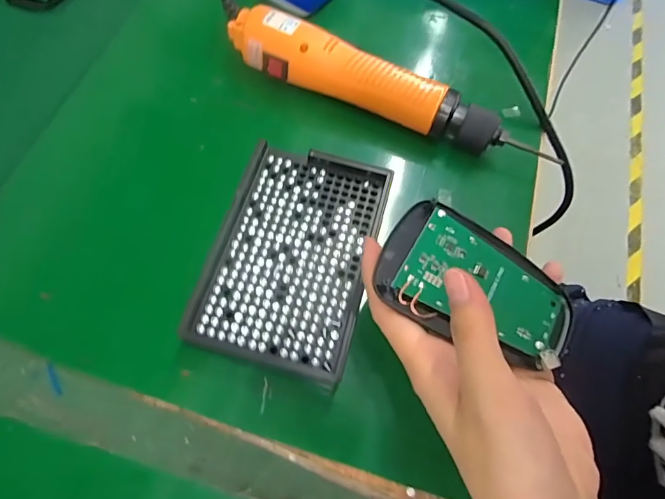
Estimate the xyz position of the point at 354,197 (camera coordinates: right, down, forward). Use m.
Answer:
(0.014, -0.033, 0.287)

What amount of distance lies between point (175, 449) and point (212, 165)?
0.27 m

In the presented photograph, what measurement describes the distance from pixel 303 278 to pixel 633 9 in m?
1.96

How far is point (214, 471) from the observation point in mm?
224

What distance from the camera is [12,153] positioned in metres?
0.37

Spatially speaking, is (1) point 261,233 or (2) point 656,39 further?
(2) point 656,39

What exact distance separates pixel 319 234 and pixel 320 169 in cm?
4.8

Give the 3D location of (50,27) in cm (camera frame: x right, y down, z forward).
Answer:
(-23.4, -18.4, 36.6)

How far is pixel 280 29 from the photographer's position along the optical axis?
1.020 ft

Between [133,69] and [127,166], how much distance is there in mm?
85

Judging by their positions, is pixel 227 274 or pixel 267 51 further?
pixel 267 51

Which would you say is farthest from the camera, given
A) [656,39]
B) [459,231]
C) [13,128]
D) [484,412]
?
[656,39]

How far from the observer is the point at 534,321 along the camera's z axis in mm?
217

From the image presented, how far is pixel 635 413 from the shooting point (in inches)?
12.99

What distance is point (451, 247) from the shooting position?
0.744 ft

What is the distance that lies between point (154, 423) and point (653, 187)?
147.5 cm

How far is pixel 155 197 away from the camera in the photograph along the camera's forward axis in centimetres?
41.5

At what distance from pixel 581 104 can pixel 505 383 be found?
1825 mm

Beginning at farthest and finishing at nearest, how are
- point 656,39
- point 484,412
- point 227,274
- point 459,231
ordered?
point 656,39 → point 227,274 → point 459,231 → point 484,412

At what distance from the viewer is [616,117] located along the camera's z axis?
5.361ft

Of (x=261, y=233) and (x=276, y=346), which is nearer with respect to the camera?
(x=276, y=346)

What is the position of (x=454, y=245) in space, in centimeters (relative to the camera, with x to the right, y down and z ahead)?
(6.2, -0.2, 22.7)

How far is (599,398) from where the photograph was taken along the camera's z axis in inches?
13.64
